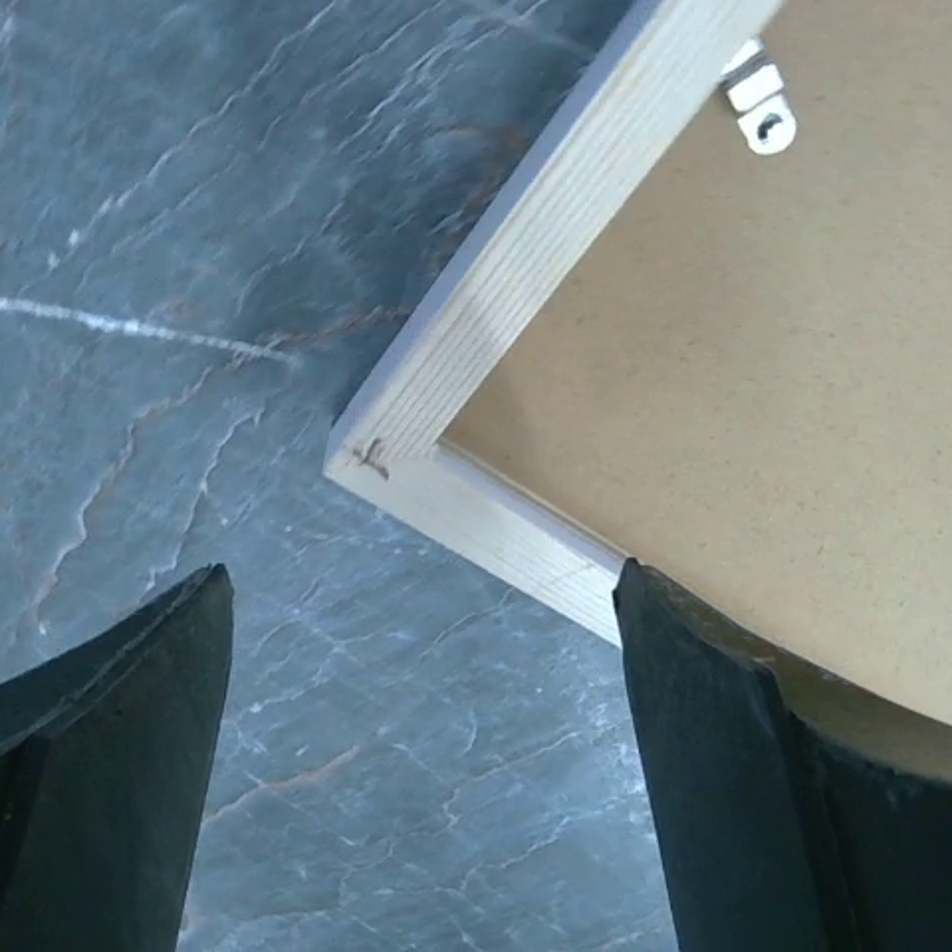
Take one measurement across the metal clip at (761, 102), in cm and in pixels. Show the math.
True size ≈ 2.0 cm
Endpoints: (738, 51), (782, 149)
Size in pixels = sqrt((782 - 738)^2 + (149 - 51)^2) = 107 px
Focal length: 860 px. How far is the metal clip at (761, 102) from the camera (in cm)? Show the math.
Depth = focal length * true size / size in pixels = 860 * 2.0 / 107 = 16.1 cm
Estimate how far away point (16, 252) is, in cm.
17.3
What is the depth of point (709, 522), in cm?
20.4
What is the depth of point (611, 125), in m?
0.154
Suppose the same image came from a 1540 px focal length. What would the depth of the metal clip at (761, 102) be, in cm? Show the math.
Depth = focal length * true size / size in pixels = 1540 * 2.0 / 107 = 28.8 cm
